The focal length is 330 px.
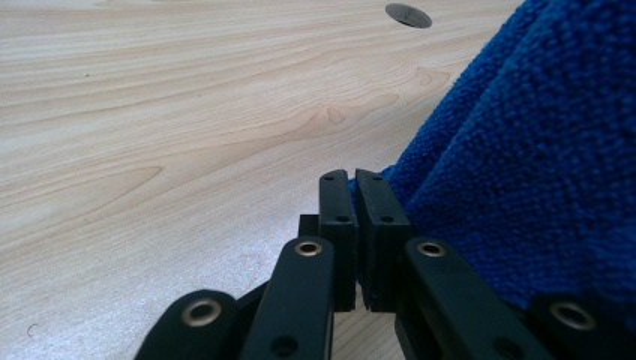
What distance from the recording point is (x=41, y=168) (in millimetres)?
142

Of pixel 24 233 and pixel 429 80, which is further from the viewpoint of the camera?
pixel 429 80

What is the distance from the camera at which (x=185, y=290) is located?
123 millimetres

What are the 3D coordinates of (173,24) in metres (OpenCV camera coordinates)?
(-0.104, -0.112, 0.232)

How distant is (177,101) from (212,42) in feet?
0.222

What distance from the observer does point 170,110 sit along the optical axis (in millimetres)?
180

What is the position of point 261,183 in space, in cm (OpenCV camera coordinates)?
(-2.8, 0.2, 16.2)

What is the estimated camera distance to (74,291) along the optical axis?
0.378 feet

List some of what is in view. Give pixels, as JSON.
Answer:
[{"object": "blue towel", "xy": [527, 150]}]

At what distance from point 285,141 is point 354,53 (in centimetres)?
12.0

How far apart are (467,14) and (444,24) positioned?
5.6cm

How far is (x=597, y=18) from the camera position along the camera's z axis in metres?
0.071

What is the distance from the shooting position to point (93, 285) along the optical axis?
0.386 feet

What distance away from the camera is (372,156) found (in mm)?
189

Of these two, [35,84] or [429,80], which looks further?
[429,80]

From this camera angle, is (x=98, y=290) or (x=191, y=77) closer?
(x=98, y=290)

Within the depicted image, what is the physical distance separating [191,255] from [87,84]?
4.83 inches

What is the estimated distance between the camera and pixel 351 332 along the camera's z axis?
0.413 ft
